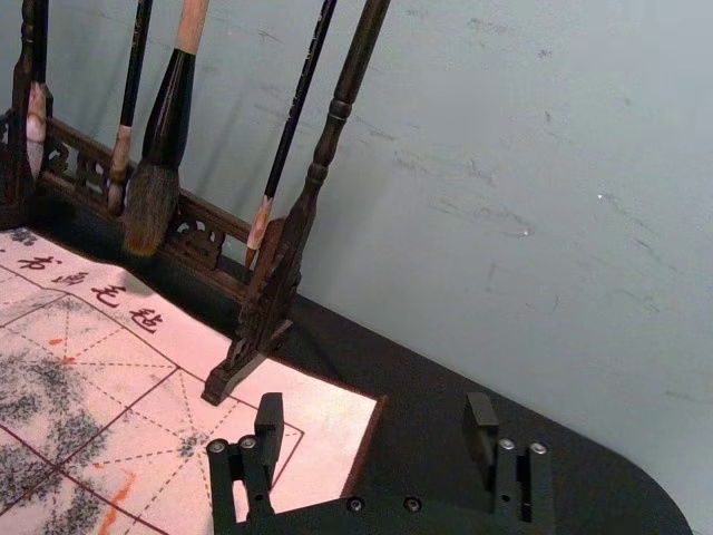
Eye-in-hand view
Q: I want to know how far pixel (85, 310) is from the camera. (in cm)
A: Approximately 31.4 cm.
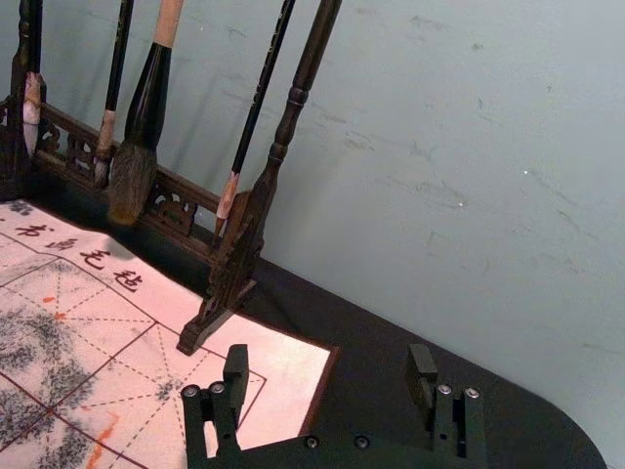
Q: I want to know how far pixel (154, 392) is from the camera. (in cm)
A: Approximately 25.7 cm.
